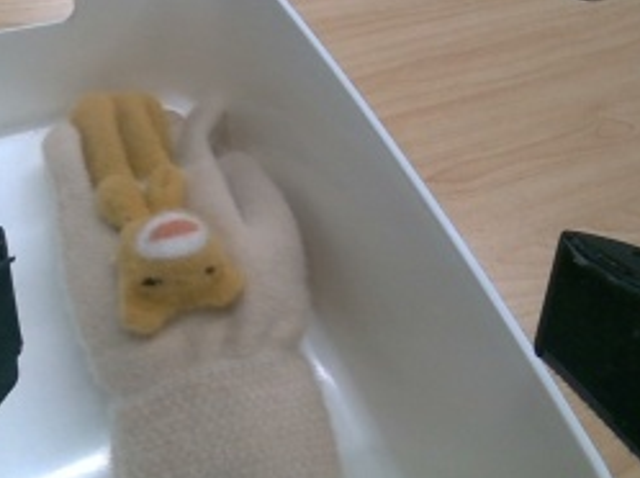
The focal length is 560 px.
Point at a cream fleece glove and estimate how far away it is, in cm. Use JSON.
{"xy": [224, 443], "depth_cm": 17.4}
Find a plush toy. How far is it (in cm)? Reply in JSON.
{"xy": [176, 268], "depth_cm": 17.9}
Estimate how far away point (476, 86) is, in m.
0.34
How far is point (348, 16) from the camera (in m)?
0.36
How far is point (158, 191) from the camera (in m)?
0.21
